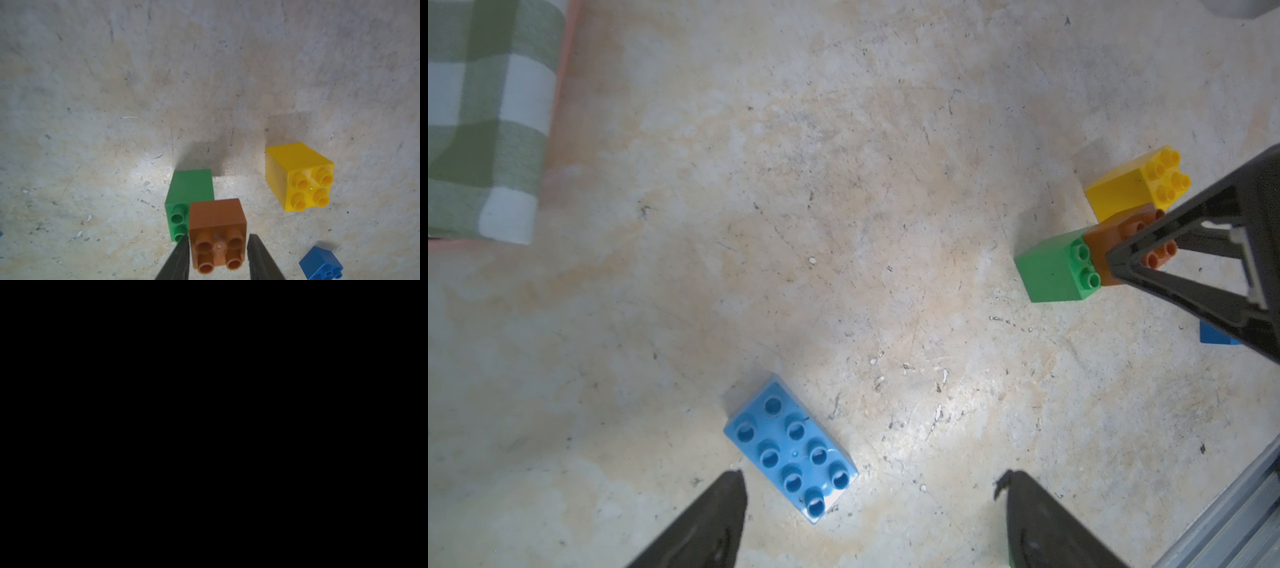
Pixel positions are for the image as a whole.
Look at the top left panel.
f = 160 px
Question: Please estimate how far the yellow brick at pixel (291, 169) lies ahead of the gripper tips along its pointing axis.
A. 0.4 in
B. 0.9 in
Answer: B

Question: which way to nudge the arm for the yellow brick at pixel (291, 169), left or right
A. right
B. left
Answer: A

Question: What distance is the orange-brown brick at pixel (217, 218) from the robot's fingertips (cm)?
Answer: 1.7 cm

